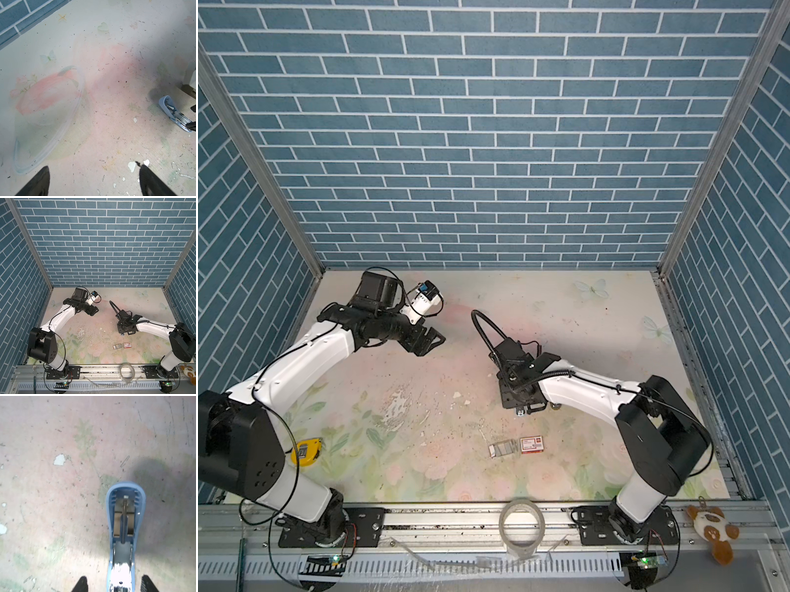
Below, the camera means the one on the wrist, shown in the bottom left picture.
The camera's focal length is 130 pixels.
Question: From the hand camera, give the opened stapler at (122, 538)'s vertical offset from the gripper centerline.
Answer: up 1.3 cm

Question: Do I correct left or right to get aligned with the opened stapler at (122, 538)?
Answer: right

Question: what is distance of the opened stapler at (122, 538) to the camera
Answer: 11.4 cm

